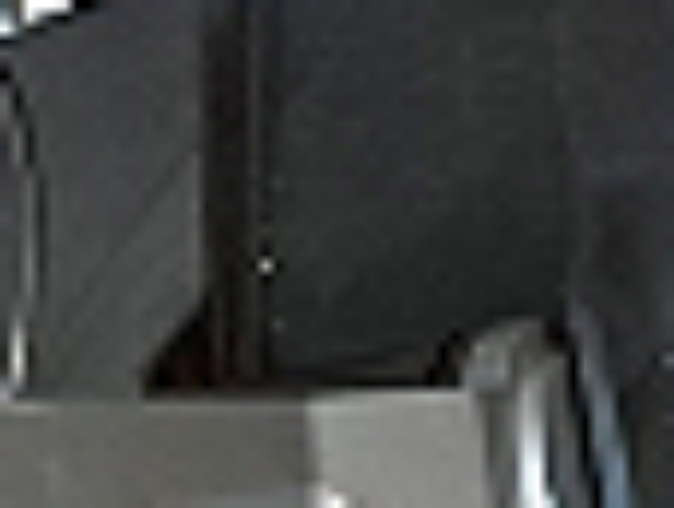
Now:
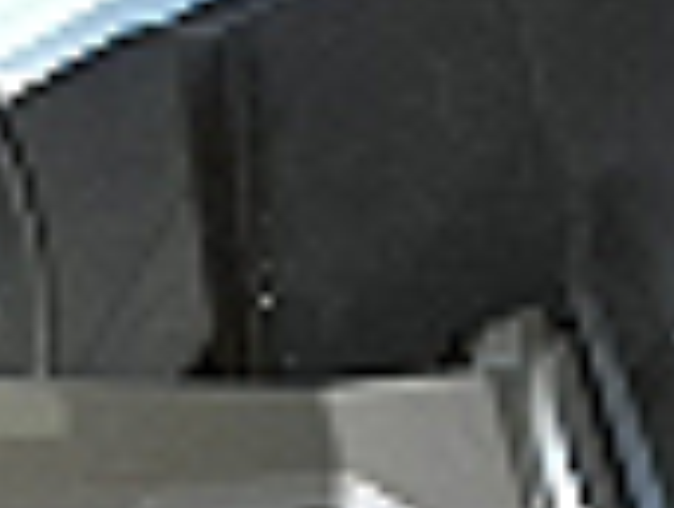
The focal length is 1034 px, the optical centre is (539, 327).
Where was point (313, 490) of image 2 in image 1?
[286, 502]
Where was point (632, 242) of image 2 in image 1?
[638, 259]
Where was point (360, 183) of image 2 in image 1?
[372, 158]
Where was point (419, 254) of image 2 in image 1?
[424, 238]
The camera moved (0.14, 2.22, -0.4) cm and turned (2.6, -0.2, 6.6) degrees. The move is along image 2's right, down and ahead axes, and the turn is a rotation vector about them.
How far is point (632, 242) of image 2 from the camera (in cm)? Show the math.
Same point in image 1: (638, 259)
Lens distortion: small
Corrected for the turn = (638, 259) rotated by (-2.6, 0.2, -6.6) degrees = (636, 295)
Disparity in y = 295 - 242 = 53 px
Pixels from centre = 295 - 327 = -32 px
Depth = (focal length * move down - pixels from centre * move ahead) / disparity = (1034 * 2.22 - (-32) * (-0.4)) / 53 = (2295.48 - 12.8) / 53 = 2282.68 / 53 = 43.1 cm
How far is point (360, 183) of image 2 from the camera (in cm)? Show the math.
Same point in image 1: (372, 158)
Lens distortion: small
Corrected for the turn = (372, 158) rotated by (-2.6, 0.2, -6.6) degrees = (361, 226)
Disparity in y = 226 - 183 = 43 px
Pixels from centre = 226 - 327 = -101 px
Depth = (focal length * move down - pixels from centre * move ahead) / disparity = (1034 * 2.22 - (-101) * (-0.4)) / 43 = (2295.48 - 40.4) / 43 = 2255.08 / 43 = 52.4 cm
